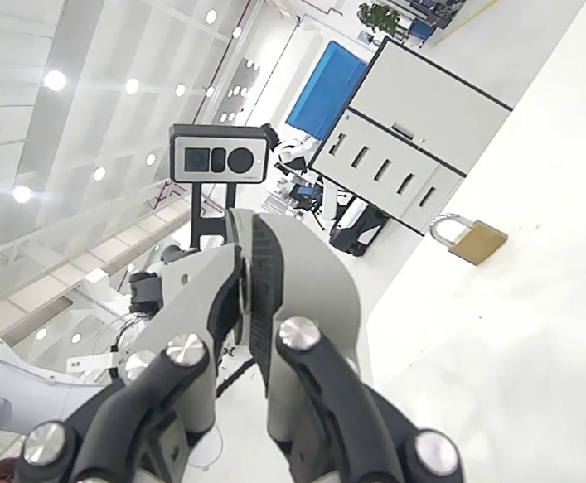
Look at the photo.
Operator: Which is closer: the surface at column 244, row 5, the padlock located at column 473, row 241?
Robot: the padlock located at column 473, row 241
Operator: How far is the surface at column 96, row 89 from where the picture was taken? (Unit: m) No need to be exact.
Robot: about 4.20 m
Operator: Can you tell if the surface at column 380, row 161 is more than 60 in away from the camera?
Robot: yes
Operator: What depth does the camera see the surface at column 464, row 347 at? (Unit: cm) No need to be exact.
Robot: about 38 cm
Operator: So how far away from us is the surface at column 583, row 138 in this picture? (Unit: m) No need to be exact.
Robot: about 0.38 m
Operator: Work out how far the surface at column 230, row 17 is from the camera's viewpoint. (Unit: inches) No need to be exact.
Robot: about 233 in
